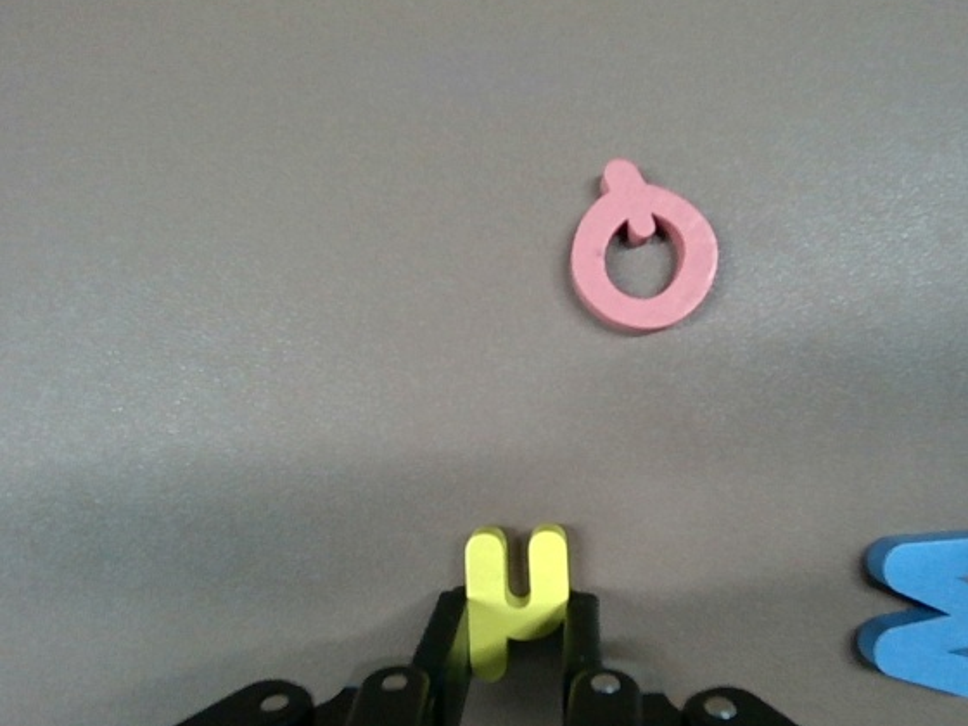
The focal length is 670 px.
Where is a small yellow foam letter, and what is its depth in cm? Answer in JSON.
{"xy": [502, 617], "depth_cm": 14.7}
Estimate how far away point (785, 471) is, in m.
0.158
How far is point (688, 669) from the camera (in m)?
0.159
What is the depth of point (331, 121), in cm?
15.8
